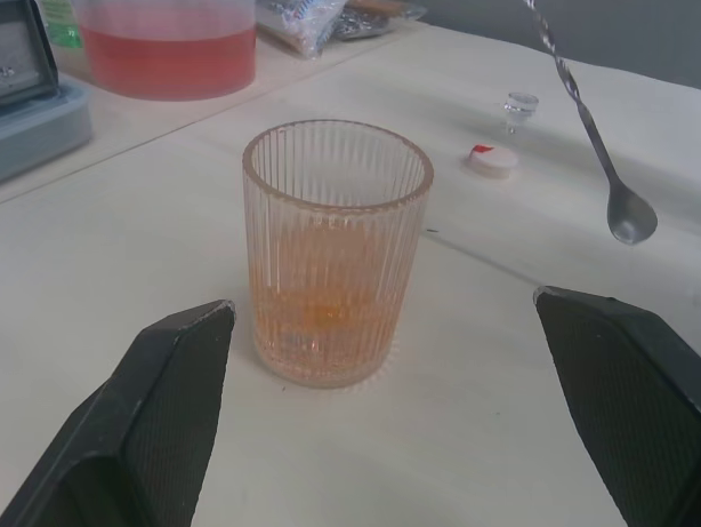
Prompt: From where this photo was taken, how far away is the point at (339, 310)? Round it. Say it as you would aloud.
Response: seven inches

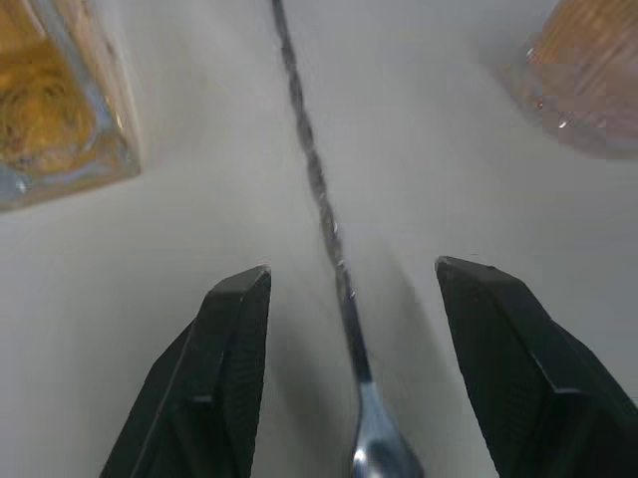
Prompt: From where this photo was taken, how far away is the point at (446, 258)? Round it. Say it as you would aloud.
Response: four inches

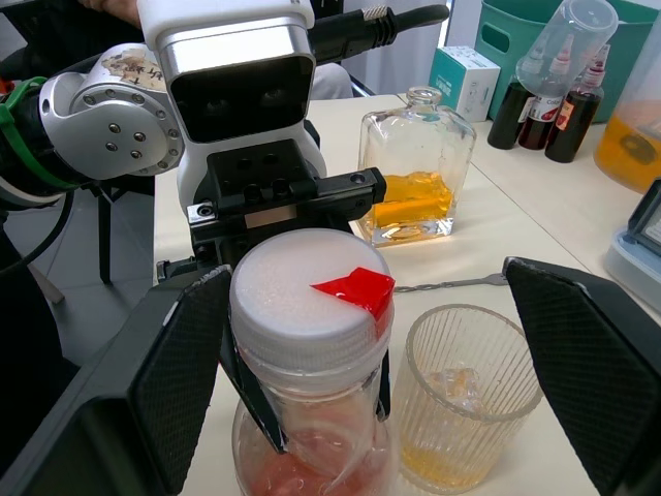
Prompt: From where this photo was taken, how far away is the point at (109, 74)? Round it. Say it as you would aloud.
Response: eight inches

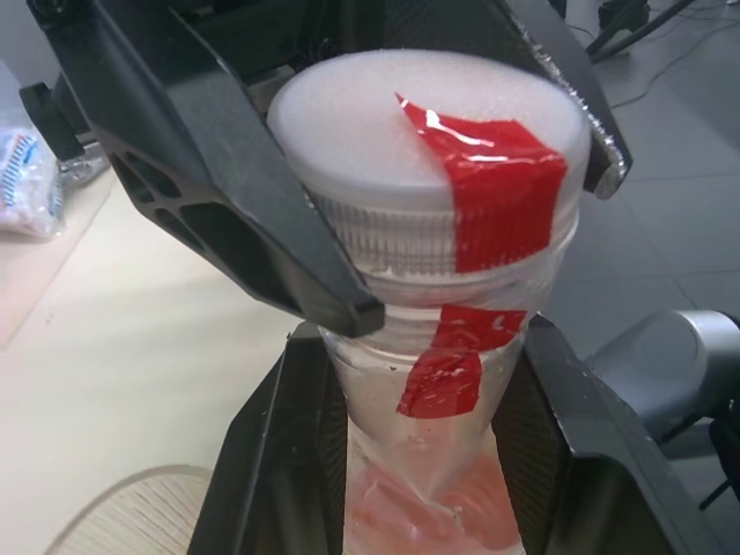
Prompt: From where this photo was taken, how far away is the point at (44, 260)? Round it. Say it as you would aloud.
Response: seventeen inches

